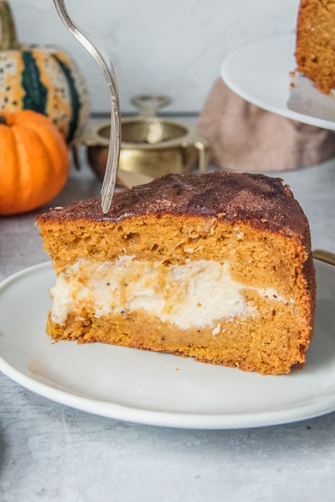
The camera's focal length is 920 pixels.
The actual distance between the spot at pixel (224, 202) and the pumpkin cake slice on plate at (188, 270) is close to 1.2 inches.
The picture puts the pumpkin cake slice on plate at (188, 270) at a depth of 14.4 inches.
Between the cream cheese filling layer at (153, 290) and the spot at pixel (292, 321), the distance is 2.3 inches.
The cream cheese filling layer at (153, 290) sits 14.6 inches from the camera.
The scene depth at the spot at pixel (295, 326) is 13.9 inches.
